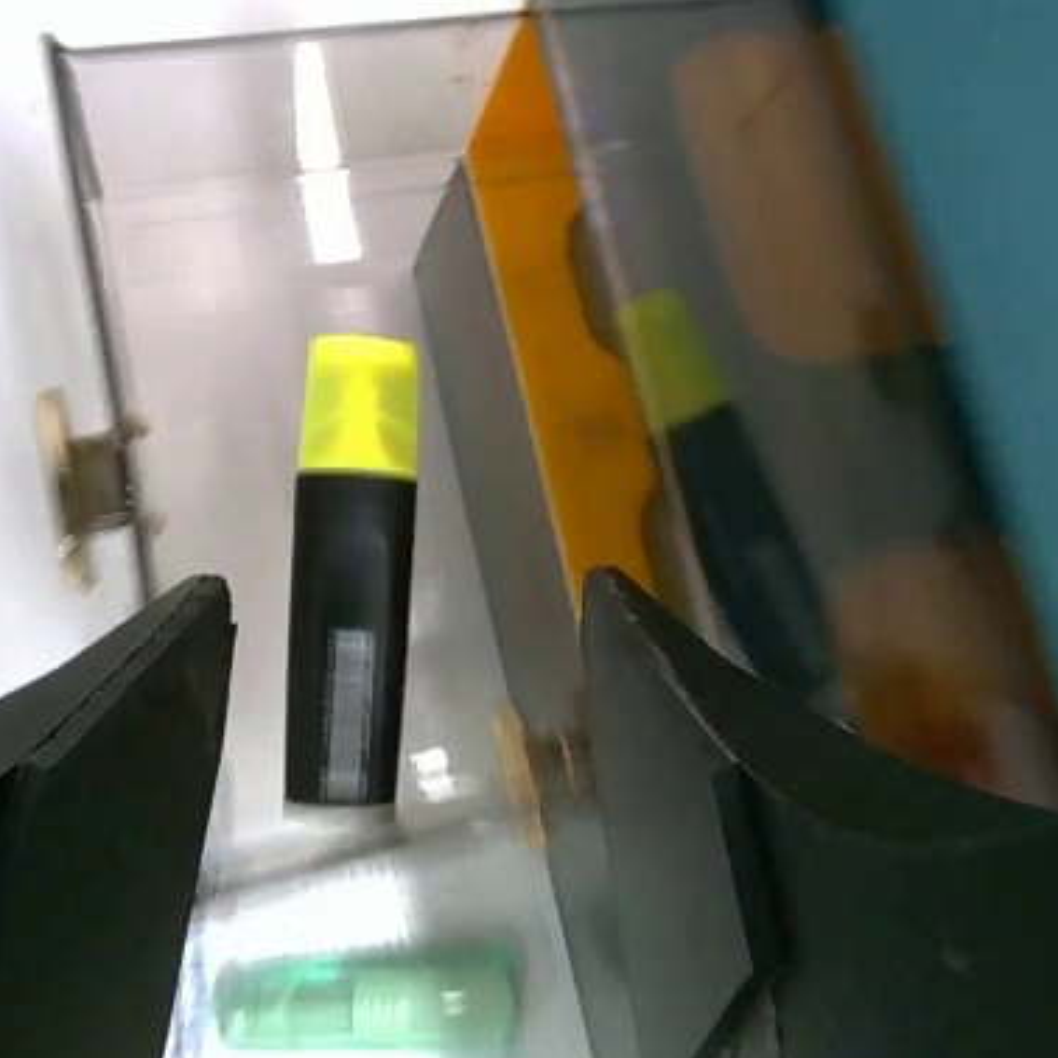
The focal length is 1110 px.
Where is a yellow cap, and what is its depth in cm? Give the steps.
Location: (362, 396)
Opposite edges: (357, 470), (367, 336)
Size in the image = √((367 - 357)² + (470 - 336)²) = 134 px
True size ≈ 3.1 cm
Depth = focal length · true size / size in the image = 1110 · 3.1 / 134 = 25.7 cm
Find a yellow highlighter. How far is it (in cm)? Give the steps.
Location: (356, 466)
Opposite edges: (341, 805), (362, 338)
Size in the image = √((362 - 341)² + (805 - 338)²) = 467 px
True size ≈ 10.2 cm
Depth = focal length · true size / size in the image = 1110 · 10.2 / 467 = 24.2 cm
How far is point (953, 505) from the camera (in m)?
0.132
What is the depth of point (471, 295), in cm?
30.2
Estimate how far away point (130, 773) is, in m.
0.099
